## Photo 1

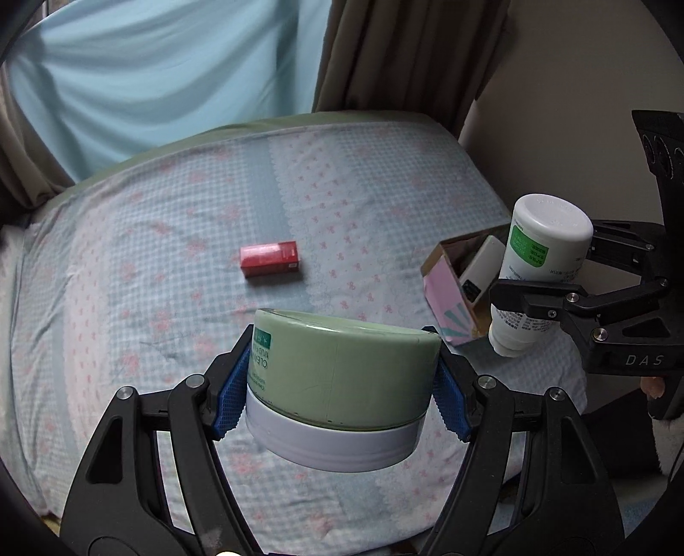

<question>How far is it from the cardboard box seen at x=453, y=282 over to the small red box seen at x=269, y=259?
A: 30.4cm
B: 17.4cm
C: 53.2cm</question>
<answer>A</answer>
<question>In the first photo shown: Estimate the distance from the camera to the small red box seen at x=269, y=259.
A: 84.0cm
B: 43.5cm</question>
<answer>B</answer>
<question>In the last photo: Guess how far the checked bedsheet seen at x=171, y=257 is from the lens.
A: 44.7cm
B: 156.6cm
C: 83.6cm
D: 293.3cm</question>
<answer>A</answer>
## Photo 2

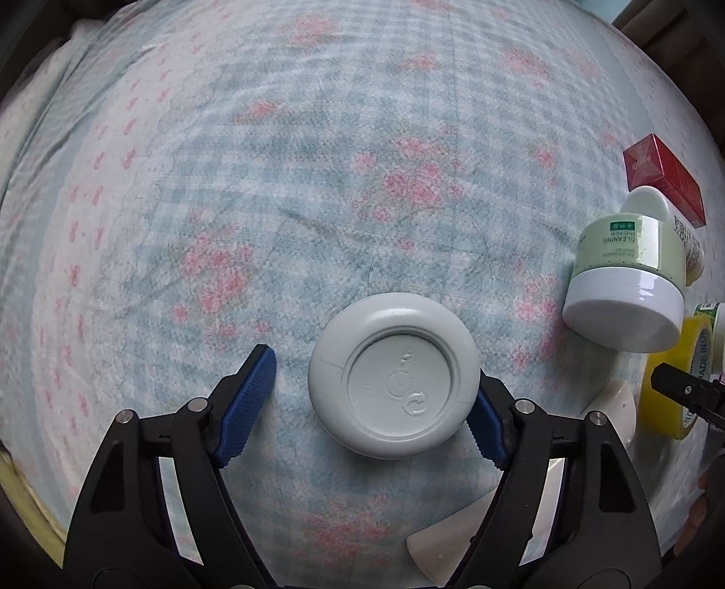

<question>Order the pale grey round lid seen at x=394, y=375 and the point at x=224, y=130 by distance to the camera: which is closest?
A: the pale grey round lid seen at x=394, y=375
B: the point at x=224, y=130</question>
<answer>A</answer>
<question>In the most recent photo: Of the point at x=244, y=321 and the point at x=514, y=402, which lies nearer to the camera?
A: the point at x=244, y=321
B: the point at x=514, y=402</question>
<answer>B</answer>
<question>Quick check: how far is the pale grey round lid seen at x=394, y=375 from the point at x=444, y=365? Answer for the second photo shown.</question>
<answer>1.6cm</answer>
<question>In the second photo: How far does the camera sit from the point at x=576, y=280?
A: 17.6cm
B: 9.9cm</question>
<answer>B</answer>
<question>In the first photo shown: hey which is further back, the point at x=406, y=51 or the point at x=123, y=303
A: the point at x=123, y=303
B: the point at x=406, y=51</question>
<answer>B</answer>
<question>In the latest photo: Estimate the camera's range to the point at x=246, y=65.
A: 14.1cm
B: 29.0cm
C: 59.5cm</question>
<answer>A</answer>
